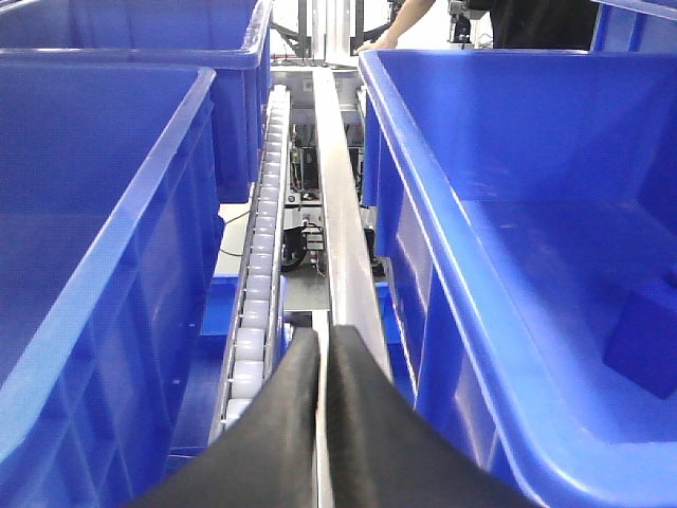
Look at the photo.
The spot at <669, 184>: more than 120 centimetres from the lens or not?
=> No.
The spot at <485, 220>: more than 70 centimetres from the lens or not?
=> No.
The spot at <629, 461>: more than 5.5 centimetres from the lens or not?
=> Yes.
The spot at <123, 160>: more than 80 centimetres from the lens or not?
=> No.
